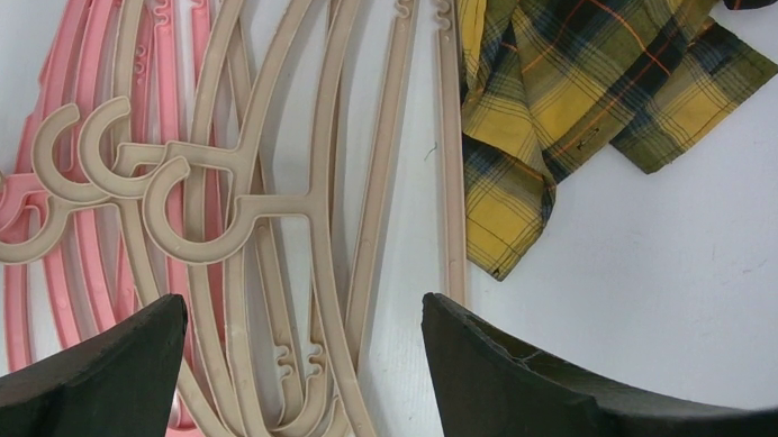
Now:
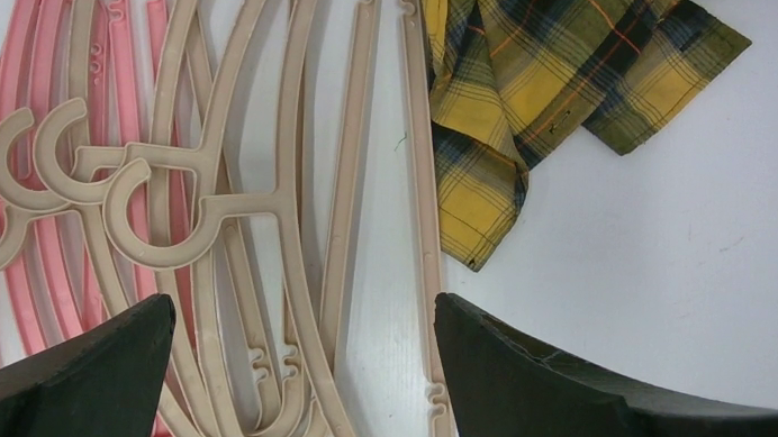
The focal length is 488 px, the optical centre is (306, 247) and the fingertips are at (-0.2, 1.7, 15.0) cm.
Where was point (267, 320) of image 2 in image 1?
[293, 319]
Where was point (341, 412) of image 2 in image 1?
[362, 412]
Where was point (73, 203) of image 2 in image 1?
[113, 197]
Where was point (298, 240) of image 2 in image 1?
[328, 242]
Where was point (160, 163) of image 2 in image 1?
[198, 162]
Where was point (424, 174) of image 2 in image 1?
[453, 184]
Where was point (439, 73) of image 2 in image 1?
[472, 87]
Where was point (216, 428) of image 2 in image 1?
[240, 421]
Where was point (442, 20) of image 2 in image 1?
[477, 36]
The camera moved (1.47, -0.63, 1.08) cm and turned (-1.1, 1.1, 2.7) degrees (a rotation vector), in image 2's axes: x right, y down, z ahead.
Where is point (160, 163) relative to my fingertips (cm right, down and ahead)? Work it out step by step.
In image 1: (198, 162)
Lens distortion: small
With the camera's turn undone = (198, 162) rotated by (1.1, -1.1, -2.7) degrees = (184, 157)
Parallax in x = 184 − 160 = 24 px
Pixels from centre = 184 − 306 = -122 px
Depth = (focal length × move right − pixels from centre × move ahead) ÷ parallax = (488 × 1.47 − (-122) × 1.08) ÷ 24 = (717.36 − (-131.76)) ÷ 24 = 849.12 ÷ 24 = 35.4 cm
Right of the camera ≈ -10.7 cm
Down from the camera ≈ -6.2 cm
From the fingertips = (right, down, depth) − fingertips = (-10.7, -6.2, 35.4) − (-0.2, 1.7, 15.0) = (-10.5, -7.9, 20.4) cm
Between the fingers? no
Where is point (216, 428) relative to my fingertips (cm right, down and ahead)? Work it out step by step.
In image 1: (240, 421)
Lens distortion: small
With the camera's turn undone = (240, 421) rotated by (1.1, -1.1, -2.7) degrees = (239, 414)
Parallax in x = 239 − 216 = 23 px
Pixels from centre = 239 − 306 = -67 px
Depth = (focal length × move right − pixels from centre × move ahead) ÷ parallax = (488 × 1.47 − (-67) × 1.08) ÷ 23 = (717.36 − (-72.36)) ÷ 23 = 789.72 ÷ 23 = 34.3 cm
Right of the camera = (x − centre x) × depth ÷ focal length = (216 − 306) × 34.3 ÷ 488 = -6.3 cm
Down from the camera = (y − centre y) × depth ÷ focal length = (428 − 247) × 34.3 ÷ 488 = 12.7 cm
From the fingertips = (right, down, depth) − fingertips = (-6.3, 12.7, 34.3) − (-0.2, 1.7, 15.0) = (-6.1, 11.0, 19.3) cm
Between the fingers? no
